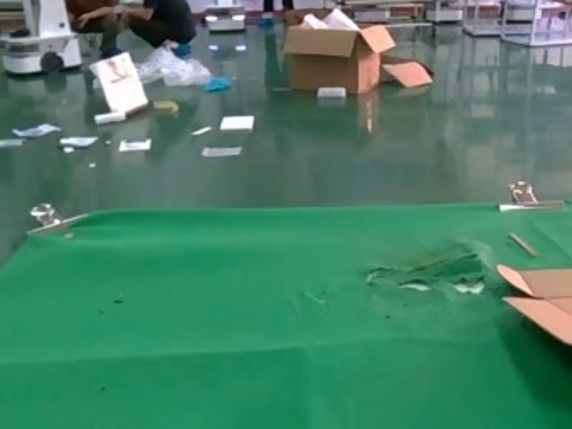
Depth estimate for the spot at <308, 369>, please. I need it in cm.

about 51.4 cm

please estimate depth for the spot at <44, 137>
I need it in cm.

about 357.3 cm

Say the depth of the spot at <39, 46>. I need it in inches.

about 182.3 in

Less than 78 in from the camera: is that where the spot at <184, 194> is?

nope

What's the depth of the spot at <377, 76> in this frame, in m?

about 4.186 m

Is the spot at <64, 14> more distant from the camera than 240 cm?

yep

